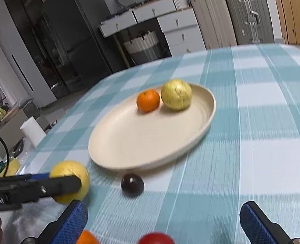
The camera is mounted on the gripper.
[INFO] far object point (253, 37) vs the dark plum located at (132, 184): point (253, 37)
[INFO] far object point (64, 135) vs point (158, 178): point (64, 135)
[INFO] far object point (216, 5) vs point (150, 4): point (150, 4)
[INFO] far object point (299, 170) vs point (87, 8): point (87, 8)
[INFO] est. distance point (150, 4) to the dark plum located at (132, 184): 68.6 in
